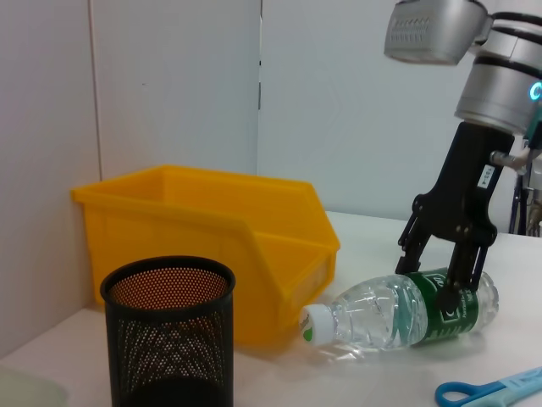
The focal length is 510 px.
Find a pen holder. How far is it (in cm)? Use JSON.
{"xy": [168, 339], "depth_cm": 29.7}
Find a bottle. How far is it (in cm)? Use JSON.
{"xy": [373, 309], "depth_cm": 41.8}
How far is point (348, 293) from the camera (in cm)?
43.2
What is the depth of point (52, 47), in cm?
42.7
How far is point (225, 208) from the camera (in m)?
0.552
